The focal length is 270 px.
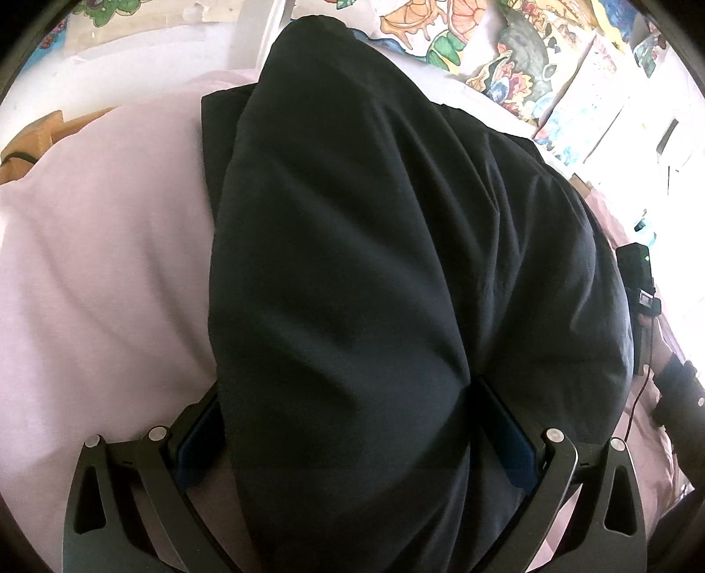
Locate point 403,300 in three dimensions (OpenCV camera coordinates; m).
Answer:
(0.016, 0.001, 0.085)

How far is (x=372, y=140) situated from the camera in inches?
3.50

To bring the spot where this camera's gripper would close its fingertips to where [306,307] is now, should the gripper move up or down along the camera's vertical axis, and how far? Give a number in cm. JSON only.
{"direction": "up", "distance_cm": 3.2}

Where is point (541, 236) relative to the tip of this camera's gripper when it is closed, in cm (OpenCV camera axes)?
(12.4, -7.6, 1.4)

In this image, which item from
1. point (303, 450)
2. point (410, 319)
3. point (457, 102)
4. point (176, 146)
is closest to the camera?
point (303, 450)

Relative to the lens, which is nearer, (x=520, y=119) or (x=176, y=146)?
(x=176, y=146)

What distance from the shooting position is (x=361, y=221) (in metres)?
0.085

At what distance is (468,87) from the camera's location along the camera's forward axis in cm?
31.1

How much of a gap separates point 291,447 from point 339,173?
87 mm

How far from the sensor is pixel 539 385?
121 mm

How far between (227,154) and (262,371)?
115 mm

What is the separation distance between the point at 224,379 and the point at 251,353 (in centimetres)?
1.4

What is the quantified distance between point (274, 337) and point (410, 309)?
0.141 feet

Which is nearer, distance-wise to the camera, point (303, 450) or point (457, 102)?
point (303, 450)

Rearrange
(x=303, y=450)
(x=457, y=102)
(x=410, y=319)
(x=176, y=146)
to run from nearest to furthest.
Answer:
(x=303, y=450) → (x=410, y=319) → (x=176, y=146) → (x=457, y=102)

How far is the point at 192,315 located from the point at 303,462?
0.065m

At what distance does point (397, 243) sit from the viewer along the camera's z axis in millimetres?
88

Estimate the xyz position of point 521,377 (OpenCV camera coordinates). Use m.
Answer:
(0.091, 0.044, 0.122)

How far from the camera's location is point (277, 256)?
0.251 feet

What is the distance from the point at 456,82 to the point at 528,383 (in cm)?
43.0

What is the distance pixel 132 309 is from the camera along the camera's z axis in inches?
2.89

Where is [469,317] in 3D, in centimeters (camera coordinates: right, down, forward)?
(5.1, 0.9, 11.2)

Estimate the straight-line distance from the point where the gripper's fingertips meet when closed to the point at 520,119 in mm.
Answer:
572

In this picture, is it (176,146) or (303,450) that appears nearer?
(303,450)

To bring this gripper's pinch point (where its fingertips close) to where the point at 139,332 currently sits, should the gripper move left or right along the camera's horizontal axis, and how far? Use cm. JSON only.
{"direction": "left", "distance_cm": 7.5}

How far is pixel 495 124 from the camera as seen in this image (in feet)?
1.271

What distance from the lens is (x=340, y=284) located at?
0.078 m
